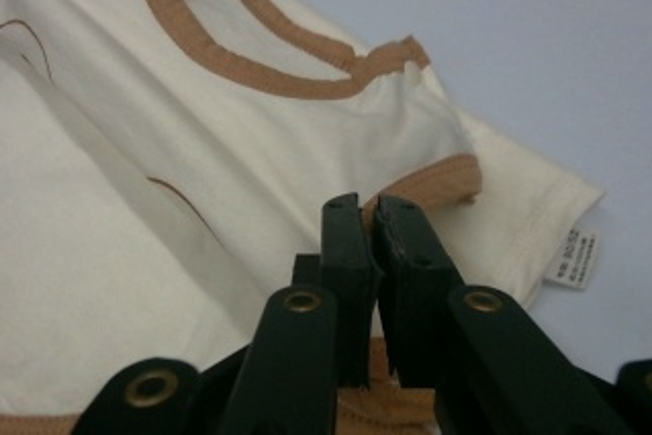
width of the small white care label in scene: 0.5 inches
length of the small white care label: 0.8 inches
